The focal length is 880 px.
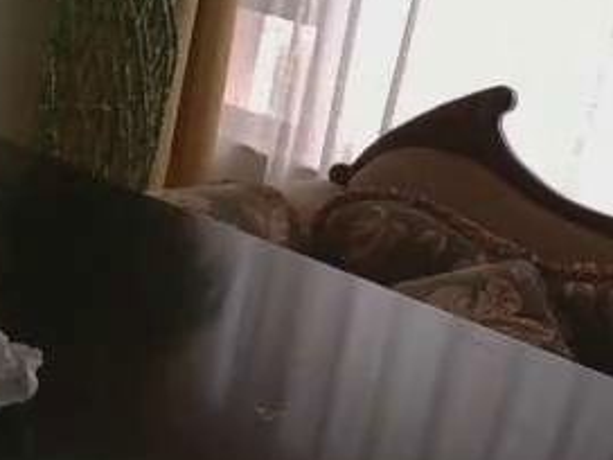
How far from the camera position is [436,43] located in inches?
97.80

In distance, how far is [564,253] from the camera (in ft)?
5.371

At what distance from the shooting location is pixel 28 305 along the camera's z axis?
0.491 metres

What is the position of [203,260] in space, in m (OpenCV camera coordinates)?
(-0.067, 0.022, 0.607)

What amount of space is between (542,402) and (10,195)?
405mm

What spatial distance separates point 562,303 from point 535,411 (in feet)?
3.529

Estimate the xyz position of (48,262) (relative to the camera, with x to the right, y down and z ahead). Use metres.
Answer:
(-0.154, 0.022, 0.559)

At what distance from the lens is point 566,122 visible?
7.563 ft

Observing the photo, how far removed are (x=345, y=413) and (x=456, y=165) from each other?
1.442 meters

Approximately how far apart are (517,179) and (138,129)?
1008 millimetres

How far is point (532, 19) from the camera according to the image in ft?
7.650

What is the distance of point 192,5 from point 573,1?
1120 mm

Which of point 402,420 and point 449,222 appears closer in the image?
point 402,420

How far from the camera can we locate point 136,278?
0.555m

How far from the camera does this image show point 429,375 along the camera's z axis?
1.624ft

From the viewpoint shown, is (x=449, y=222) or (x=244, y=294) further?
(x=449, y=222)

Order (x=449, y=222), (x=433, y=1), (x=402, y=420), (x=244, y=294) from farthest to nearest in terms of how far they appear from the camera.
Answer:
(x=433, y=1)
(x=449, y=222)
(x=244, y=294)
(x=402, y=420)

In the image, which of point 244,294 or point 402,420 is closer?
point 402,420

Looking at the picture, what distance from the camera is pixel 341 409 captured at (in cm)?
43.5

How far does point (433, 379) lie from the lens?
0.490 m

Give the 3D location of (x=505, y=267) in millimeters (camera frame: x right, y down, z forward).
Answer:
(353, 65, 1540)

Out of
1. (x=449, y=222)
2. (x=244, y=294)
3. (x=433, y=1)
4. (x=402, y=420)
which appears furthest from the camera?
(x=433, y=1)

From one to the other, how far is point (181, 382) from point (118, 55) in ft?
6.365
